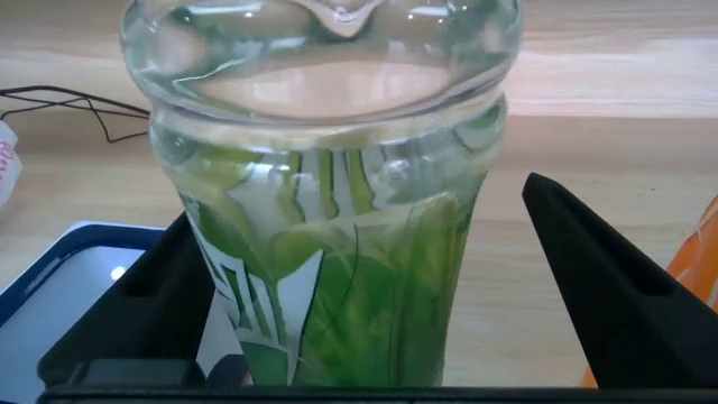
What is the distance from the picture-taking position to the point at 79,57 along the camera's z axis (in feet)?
1.661

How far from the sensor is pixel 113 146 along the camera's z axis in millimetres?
443

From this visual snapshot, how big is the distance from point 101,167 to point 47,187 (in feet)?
0.167

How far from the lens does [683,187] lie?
12.44 inches

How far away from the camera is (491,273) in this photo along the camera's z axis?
246 mm

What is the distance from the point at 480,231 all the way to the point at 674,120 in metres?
0.325

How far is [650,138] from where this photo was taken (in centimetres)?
38.7

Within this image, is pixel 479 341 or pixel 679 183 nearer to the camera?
pixel 479 341

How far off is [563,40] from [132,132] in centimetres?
53.0

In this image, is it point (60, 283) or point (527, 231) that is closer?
point (60, 283)

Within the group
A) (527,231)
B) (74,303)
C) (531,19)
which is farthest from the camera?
(531,19)

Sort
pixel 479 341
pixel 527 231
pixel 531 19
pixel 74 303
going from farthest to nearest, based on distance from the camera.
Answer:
pixel 531 19 → pixel 527 231 → pixel 479 341 → pixel 74 303

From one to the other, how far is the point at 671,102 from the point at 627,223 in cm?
24.1

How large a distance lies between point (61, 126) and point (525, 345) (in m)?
0.599

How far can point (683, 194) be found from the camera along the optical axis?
308mm

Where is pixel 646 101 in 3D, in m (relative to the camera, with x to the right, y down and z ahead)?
(0.333, -0.115, 0.421)

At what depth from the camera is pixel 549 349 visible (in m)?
0.198

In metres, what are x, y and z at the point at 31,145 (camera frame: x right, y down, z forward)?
(-0.403, -0.069, 0.448)

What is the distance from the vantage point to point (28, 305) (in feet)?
0.505

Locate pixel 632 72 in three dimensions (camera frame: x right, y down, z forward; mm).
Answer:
(306, -144, 407)

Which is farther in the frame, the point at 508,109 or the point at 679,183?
the point at 508,109

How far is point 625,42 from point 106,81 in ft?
2.170

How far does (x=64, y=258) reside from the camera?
172 mm
